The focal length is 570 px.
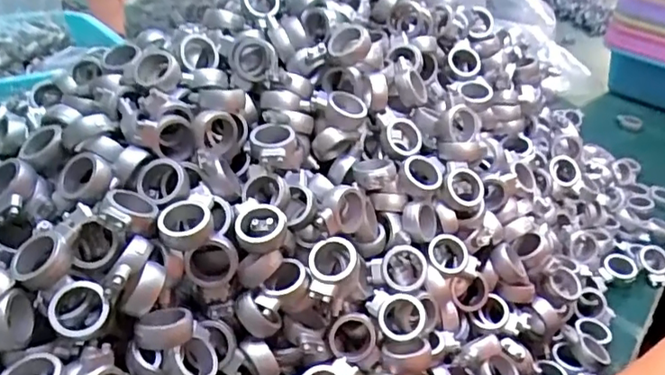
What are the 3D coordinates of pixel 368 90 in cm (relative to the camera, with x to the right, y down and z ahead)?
(2.2, -6.0, 35.6)

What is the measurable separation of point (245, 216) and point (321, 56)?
0.11 metres

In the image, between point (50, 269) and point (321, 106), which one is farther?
point (321, 106)

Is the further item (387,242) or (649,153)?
(649,153)

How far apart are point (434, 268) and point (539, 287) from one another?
89mm

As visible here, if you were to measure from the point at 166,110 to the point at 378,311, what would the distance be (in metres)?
0.16

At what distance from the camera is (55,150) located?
0.30m

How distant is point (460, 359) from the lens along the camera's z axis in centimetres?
32.5

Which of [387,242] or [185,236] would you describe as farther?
[387,242]

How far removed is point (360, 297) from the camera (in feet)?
1.03

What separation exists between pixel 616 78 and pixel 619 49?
0.04 m

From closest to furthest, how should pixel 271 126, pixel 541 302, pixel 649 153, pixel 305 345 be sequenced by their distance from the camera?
pixel 305 345, pixel 271 126, pixel 541 302, pixel 649 153

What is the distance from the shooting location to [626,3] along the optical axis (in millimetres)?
622

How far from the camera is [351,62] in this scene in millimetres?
337

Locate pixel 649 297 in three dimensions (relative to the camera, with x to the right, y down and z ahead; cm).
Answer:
(25.3, 8.8, 45.8)

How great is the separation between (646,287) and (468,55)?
0.783ft

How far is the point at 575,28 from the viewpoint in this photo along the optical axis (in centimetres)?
87.9

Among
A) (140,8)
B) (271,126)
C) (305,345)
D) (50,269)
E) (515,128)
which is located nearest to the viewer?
(50,269)

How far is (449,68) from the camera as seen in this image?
0.41 meters

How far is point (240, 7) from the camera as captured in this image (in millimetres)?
411

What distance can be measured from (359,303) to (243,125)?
12.3cm

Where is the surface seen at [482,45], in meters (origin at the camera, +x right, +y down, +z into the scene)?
(0.107, -0.101, 0.409)

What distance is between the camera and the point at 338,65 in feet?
1.12
